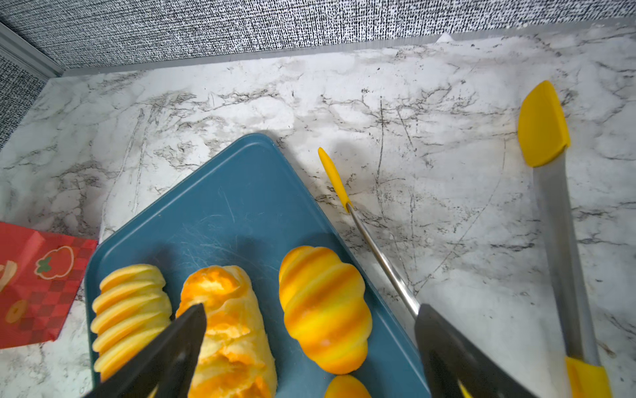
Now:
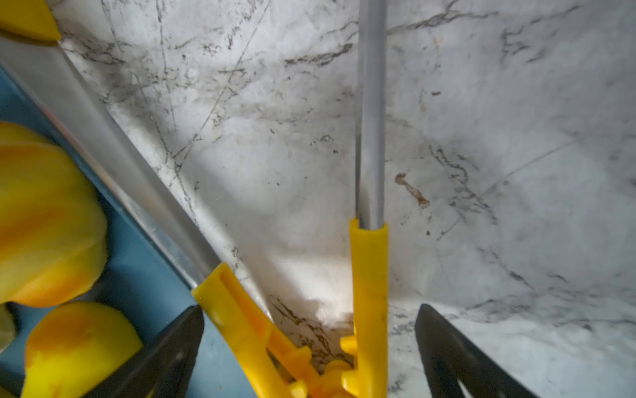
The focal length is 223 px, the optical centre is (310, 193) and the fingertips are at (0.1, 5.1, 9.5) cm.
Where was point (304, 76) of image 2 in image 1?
[504, 255]
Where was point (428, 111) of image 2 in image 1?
[596, 290]
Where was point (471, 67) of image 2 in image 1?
[620, 269]
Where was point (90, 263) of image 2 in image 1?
[366, 349]
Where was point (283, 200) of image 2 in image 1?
[495, 330]
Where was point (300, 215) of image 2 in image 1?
[510, 344]
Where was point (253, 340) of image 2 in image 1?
out of view
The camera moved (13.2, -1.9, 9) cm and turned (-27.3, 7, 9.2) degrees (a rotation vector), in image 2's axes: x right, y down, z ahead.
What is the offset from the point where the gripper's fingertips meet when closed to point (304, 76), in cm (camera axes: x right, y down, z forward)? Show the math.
In image 1: (504, 255)
Lens distortion: small
Without the rotation = (504, 255) rotated by (27.3, -7, -9.2) degrees = (461, 119)
Parallax in x = 461 - 304 = 157 px
Pixels from centre = 461 - 310 = 151 px
Depth = (focal length · move right - pixels from centre · move ahead) / parallax = (223 · 13.2 - 151 · 9) / 157 = (2943.6 - 1359) / 157 = 1584.6 / 157 = 10.1 cm
Right of the camera ≈ -0.3 cm
Down from the camera ≈ -4.9 cm
From the fingertips = (right, down, depth) - fingertips = (-0.3, -4.9, 10.1) - (0.1, 5.1, 9.5) = (-0.4, -10.0, 0.6) cm
Between the fingers? no
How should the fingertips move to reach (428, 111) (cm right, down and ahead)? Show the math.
In image 1: (596, 290)
Lens distortion: small
Without the rotation = (596, 290) rotated by (27.3, -7, -9.2) degrees = (528, 137)
Parallax in x = 528 - 428 = 100 px
Pixels from centre = 528 - 310 = 218 px
Depth = (focal length · move right - pixels from centre · move ahead) / parallax = (223 · 13.2 - 218 · 9) / 100 = (2943.6 - 1962) / 100 = 981.6 / 100 = 9.8 cm
Right of the camera ≈ 5.2 cm
Down from the camera ≈ -3.4 cm
From the fingertips = (right, down, depth) - fingertips = (5.2, -3.4, 9.8) - (0.1, 5.1, 9.5) = (5.1, -8.5, 0.3) cm
Between the fingers? no
